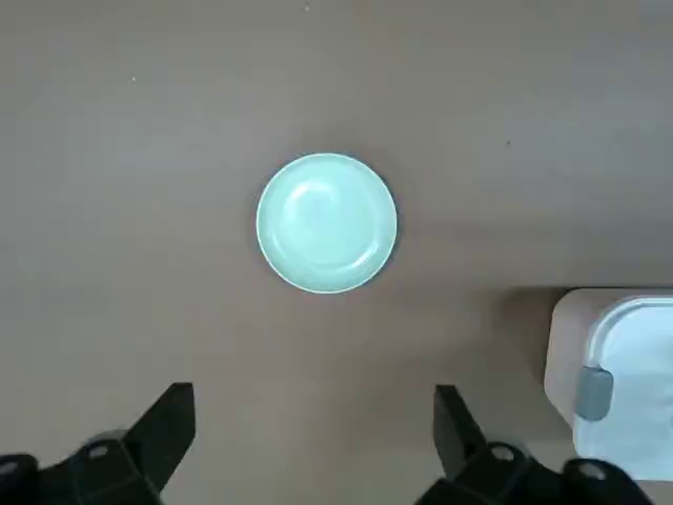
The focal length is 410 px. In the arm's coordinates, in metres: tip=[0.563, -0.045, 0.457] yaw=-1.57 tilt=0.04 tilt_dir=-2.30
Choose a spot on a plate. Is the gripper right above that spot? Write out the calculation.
Plate: pixel (327, 222)
Going straight down, the gripper lands at: (329, 247)
Error right in the picture ≈ -0.003 m
Error up in the picture ≈ 0.036 m
Picture right, in the arm's axes = (cos(yaw), sin(yaw)) = (cos(-1.57), sin(-1.57)) = (0.001, -1.000)
Picture up, in the arm's axes = (-sin(yaw), cos(yaw)) = (1.000, 0.001)
Move = error right × picture right + error up × picture up = -0.003 × (0.001, -1.000) + 0.036 × (1.000, 0.001) = (0.036, 0.003) m
Goal = tip + move = (0.563, -0.045) + (0.036, 0.003) = (0.599, -0.042) m
Length of the move = √(0.036² + 0.003²) = 0.036 m
Lined up (within 0.02 m)? 0.036 ≥ 0.02, so no
